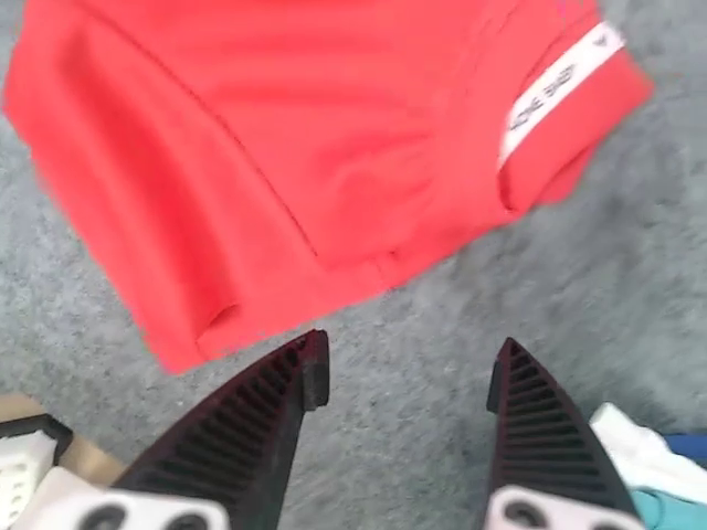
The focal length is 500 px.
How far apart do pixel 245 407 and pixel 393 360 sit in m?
0.13

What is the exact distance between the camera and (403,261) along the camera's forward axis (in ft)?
0.68

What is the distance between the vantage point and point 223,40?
0.17 m

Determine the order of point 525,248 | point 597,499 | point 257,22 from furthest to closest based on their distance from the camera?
point 525,248
point 257,22
point 597,499

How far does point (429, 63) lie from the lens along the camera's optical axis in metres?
0.18

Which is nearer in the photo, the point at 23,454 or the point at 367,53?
the point at 367,53

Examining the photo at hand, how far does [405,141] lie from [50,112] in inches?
5.05

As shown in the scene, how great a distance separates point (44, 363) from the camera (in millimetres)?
211

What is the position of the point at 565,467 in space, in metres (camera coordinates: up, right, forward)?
(-0.033, 0.033, 0.082)

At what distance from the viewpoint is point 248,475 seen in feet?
0.28

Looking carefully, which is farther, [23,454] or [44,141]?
[23,454]

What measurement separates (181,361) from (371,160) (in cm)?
11.7

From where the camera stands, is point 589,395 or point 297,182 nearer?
point 297,182

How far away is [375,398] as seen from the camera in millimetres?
230

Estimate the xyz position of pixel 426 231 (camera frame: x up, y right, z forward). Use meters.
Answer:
(0.014, 0.025, 0.203)

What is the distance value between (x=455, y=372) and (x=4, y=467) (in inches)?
7.80

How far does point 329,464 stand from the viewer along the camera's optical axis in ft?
0.79

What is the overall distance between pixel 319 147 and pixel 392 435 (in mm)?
139

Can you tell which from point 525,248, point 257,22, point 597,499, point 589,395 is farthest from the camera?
point 589,395

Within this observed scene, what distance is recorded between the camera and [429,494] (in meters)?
0.25

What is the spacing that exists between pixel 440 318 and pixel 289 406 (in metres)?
0.12

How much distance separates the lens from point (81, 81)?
0.17 metres

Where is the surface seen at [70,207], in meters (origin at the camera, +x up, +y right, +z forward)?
(0.022, -0.112, 0.190)
